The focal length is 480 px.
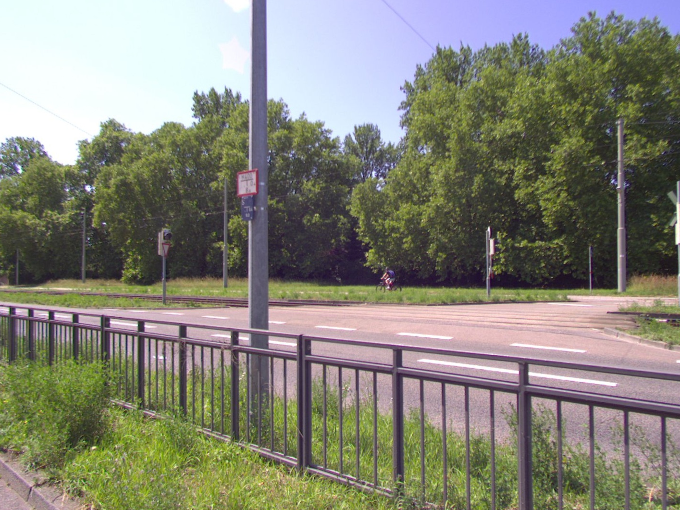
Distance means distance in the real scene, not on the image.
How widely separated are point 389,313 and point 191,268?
55963 mm

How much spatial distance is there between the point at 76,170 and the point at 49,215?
925cm

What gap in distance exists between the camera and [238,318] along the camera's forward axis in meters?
17.2

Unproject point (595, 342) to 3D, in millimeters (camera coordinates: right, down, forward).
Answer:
(5521, 1855, 10368)

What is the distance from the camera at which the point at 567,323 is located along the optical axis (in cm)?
1357

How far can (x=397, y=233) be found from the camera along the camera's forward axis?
4445 centimetres

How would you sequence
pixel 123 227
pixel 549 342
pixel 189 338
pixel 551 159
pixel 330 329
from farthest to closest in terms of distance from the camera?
pixel 123 227 → pixel 551 159 → pixel 330 329 → pixel 189 338 → pixel 549 342

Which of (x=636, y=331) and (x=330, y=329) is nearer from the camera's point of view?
(x=636, y=331)

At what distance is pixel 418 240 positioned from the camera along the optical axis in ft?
142

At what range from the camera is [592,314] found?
17134 mm

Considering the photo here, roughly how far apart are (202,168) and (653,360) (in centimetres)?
6595

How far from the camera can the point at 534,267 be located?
37581mm

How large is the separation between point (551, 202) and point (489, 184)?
600 cm

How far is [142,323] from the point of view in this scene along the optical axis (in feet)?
51.5

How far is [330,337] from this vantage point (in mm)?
11772

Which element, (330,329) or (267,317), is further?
(267,317)

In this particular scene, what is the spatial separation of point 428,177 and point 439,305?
3139cm

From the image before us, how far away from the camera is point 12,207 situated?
244 ft

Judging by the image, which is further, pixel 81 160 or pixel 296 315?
pixel 81 160

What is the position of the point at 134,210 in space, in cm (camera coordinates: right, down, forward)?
(-2536, -533, 5911)

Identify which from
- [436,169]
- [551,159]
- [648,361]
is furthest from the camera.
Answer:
[436,169]

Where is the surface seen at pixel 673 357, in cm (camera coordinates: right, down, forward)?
(597, 178, 856)

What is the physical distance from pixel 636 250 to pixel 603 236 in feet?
8.97
